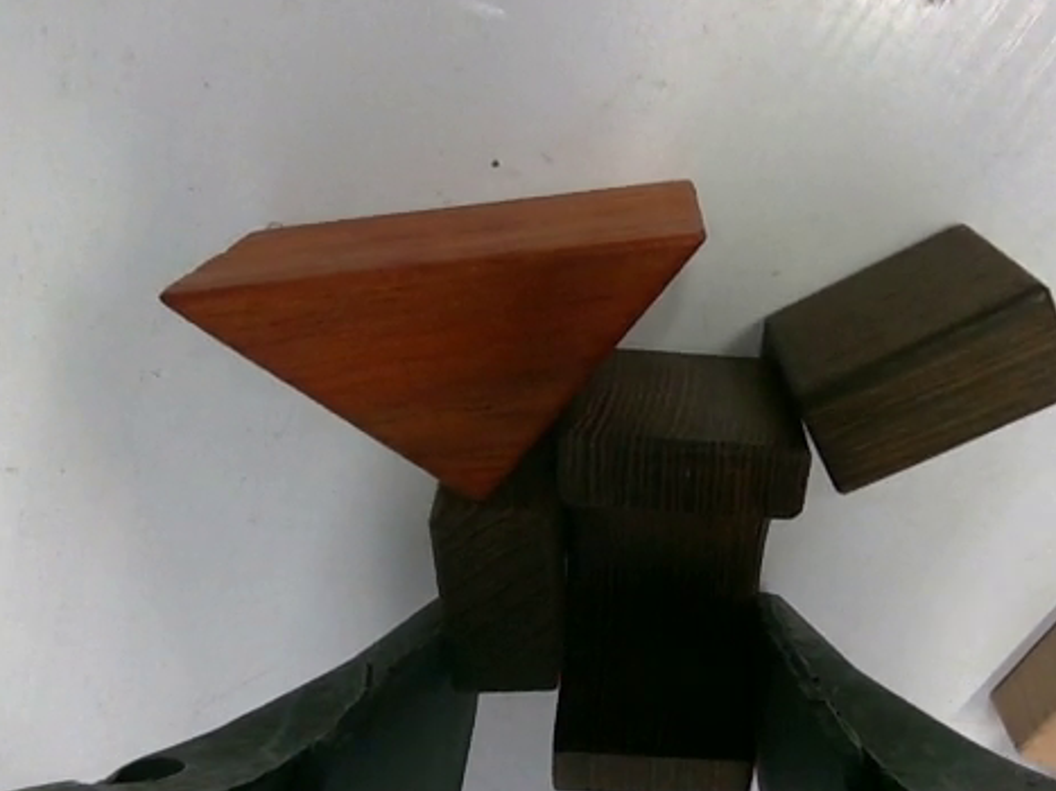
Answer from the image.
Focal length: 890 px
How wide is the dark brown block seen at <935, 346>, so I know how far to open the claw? 1.2 inches
